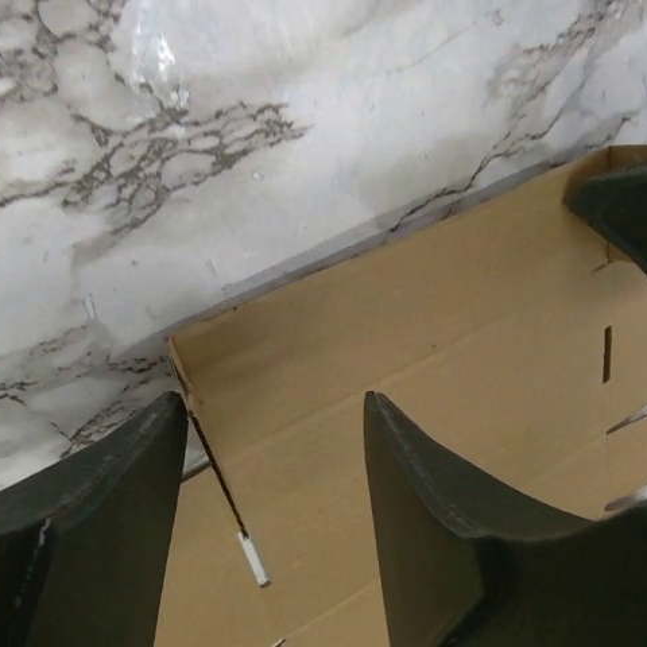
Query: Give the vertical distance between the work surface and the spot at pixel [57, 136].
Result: It's 0.0 cm up.
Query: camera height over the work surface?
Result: It's 15.7 cm up.
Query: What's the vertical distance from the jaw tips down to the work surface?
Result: The drop is 3.6 cm.
